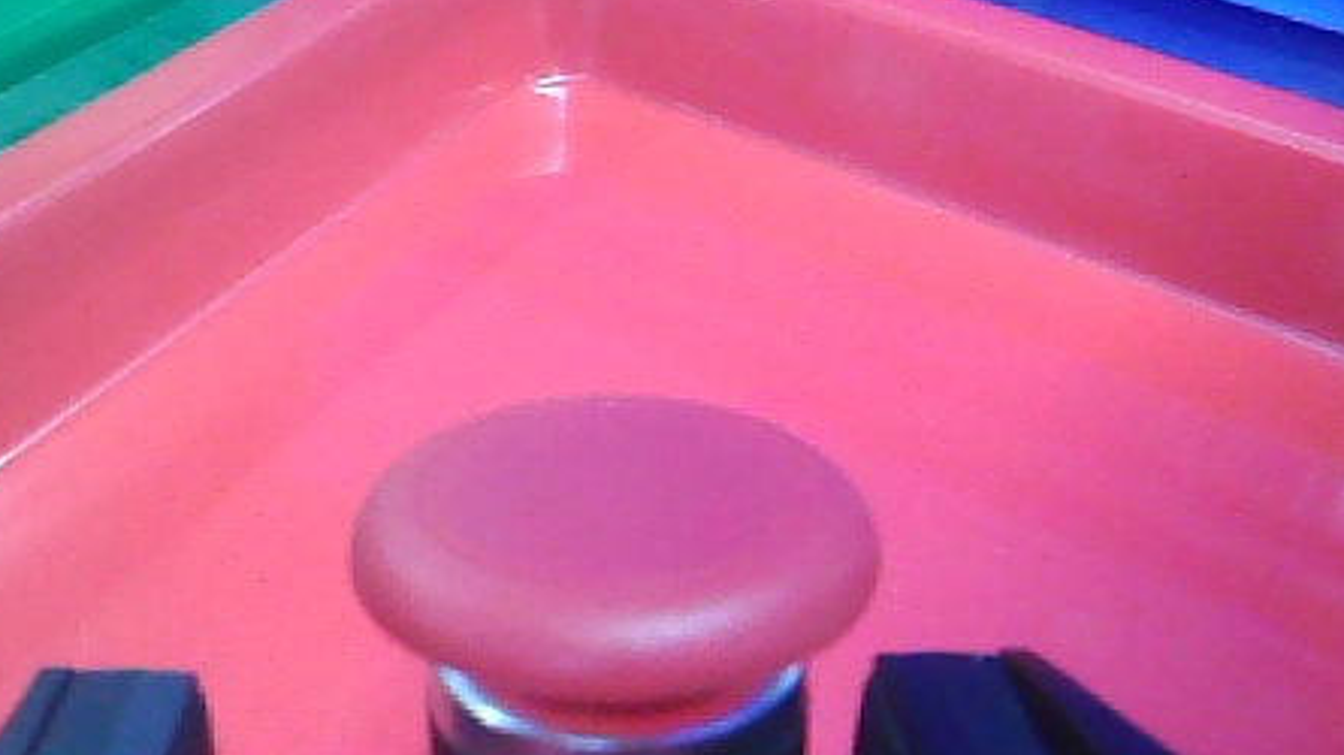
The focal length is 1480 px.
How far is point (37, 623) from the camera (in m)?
0.191
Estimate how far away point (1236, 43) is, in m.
0.310
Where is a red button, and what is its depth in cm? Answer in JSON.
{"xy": [617, 563], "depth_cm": 9.7}
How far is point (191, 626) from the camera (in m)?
0.191
